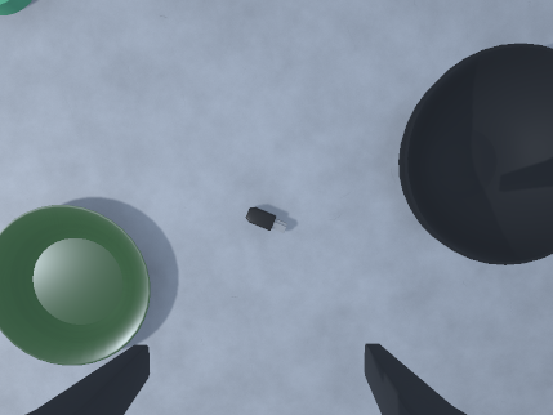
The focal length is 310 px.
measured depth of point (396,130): 36 centimetres.
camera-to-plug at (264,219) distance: 35 centimetres.
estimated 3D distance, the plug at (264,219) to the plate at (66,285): 24 centimetres.
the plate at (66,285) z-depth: 37 centimetres.
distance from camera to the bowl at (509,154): 35 centimetres.
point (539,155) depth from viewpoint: 33 centimetres.
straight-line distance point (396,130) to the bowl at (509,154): 13 centimetres.
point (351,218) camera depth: 36 centimetres.
